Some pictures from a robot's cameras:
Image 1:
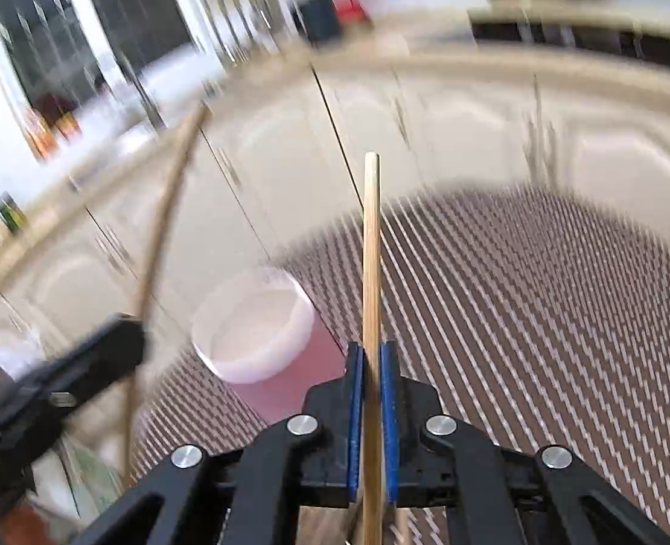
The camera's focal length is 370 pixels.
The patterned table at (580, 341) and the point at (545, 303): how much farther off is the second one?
0.036 metres
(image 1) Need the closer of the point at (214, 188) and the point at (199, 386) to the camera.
the point at (199, 386)
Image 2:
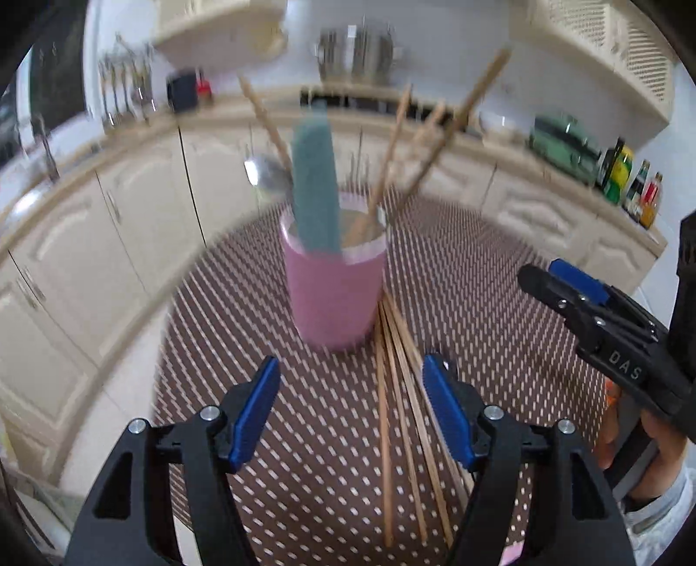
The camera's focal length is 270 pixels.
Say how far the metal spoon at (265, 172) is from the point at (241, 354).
0.161 metres
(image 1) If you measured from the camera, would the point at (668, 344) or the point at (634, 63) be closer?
the point at (668, 344)
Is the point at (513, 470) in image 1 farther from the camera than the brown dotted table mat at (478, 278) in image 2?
no
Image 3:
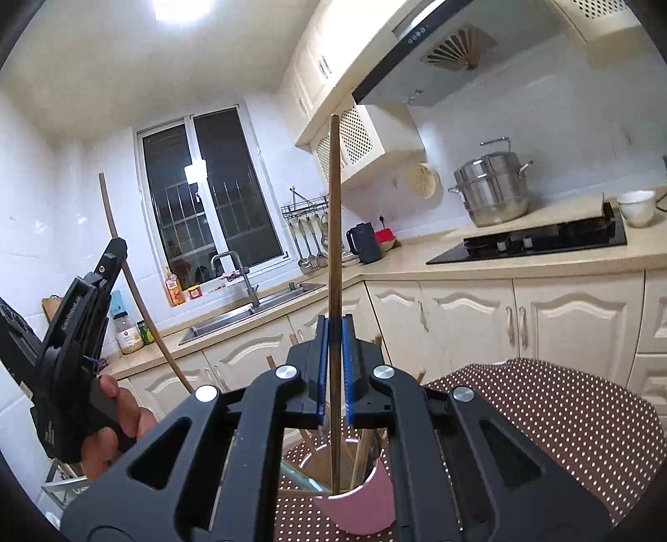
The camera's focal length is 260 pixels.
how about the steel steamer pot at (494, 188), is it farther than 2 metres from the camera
no
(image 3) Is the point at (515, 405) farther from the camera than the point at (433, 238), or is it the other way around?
the point at (433, 238)
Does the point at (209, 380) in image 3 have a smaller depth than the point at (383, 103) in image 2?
no
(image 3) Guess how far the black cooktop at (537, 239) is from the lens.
0.604 metres
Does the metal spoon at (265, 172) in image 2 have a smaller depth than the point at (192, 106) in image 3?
yes
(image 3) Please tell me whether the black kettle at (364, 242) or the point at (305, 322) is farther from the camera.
the black kettle at (364, 242)
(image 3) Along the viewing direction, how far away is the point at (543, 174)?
0.793 metres
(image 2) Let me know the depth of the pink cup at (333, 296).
0.196 metres
